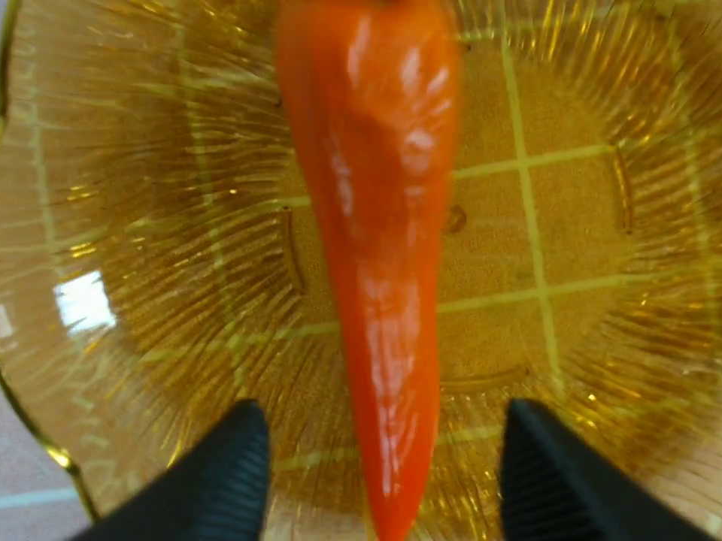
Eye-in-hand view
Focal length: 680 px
Prompt: Let me know whether point <333, 57> is farther from the camera than 90mm. Return a boolean.
Response: true

Prompt: Estimate how far from the lens point <598, 324> is. Measure in millimeters. Just the number.
Response: 209

Prompt: Okay, point <632, 512> versus point <459, 188>: which one's closer to the camera?
Response: point <632, 512>

Prompt: i need the depth for point <486, 451>
Measure in millimeters. Just the number.
Response: 105

Prompt: the depth at point <590, 476> in millimeters? Just the number.
Response: 87

Prompt: What distance separates point <600, 284> from the camera in millimeters? Just the number.
Response: 210

Prompt: From point <598, 324>, how far is point <590, 476> in millimeters? Just the number.
Response: 130

